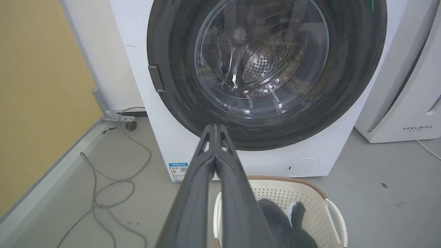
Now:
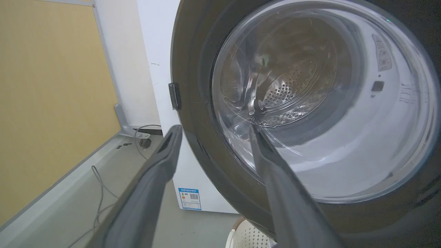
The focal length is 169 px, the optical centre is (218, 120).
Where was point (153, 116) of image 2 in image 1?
[135, 98]
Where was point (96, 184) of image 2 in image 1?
[88, 169]
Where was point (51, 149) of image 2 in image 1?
[36, 140]
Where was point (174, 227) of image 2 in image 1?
[169, 198]
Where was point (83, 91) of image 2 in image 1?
[58, 78]
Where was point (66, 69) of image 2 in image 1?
[36, 56]
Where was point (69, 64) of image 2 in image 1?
[38, 50]
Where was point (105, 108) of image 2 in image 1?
[84, 94]
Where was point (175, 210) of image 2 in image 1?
[167, 183]
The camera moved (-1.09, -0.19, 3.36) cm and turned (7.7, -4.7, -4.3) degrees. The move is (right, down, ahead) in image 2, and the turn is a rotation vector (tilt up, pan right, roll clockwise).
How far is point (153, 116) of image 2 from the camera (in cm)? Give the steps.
In image 1: (135, 98)
Lens distortion: small
Without the rotation = (135, 98) rotated by (-7.7, 4.7, 4.3) degrees = (153, 116)
Parallax in x = 153 - 153 = 0 px, too small to triangulate
Depth by eye ≈ 106.6 cm
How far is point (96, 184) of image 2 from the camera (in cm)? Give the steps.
In image 1: (88, 169)
Lens distortion: small
Without the rotation = (88, 169) rotated by (-7.7, 4.7, 4.3) degrees = (100, 182)
Parallax in x = 100 - 96 = 4 px, too small to triangulate
Depth by eye ≈ 78.0 cm
